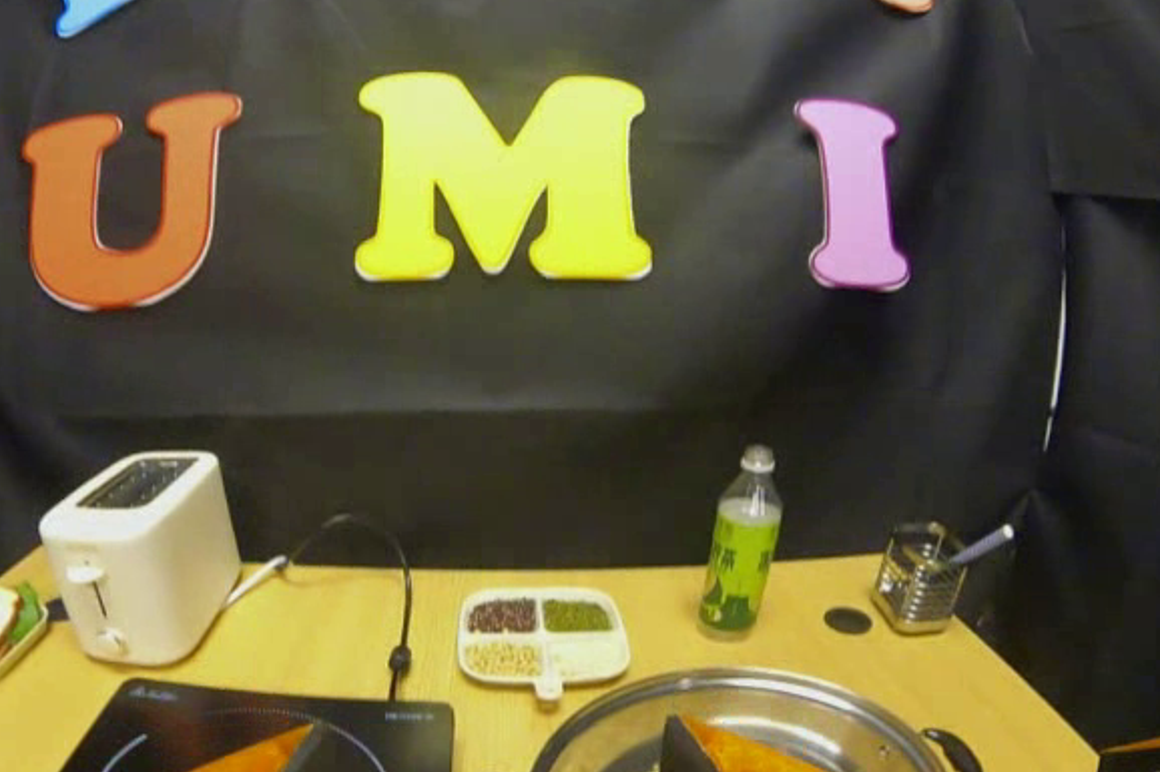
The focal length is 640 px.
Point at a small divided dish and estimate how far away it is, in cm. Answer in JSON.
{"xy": [536, 628], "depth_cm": 56.1}
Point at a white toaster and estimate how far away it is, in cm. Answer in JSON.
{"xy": [135, 528], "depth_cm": 45.4}
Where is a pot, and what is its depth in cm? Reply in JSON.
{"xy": [785, 708], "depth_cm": 37.3}
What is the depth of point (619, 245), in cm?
68.2
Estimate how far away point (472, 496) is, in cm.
74.4
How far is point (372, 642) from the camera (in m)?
0.56
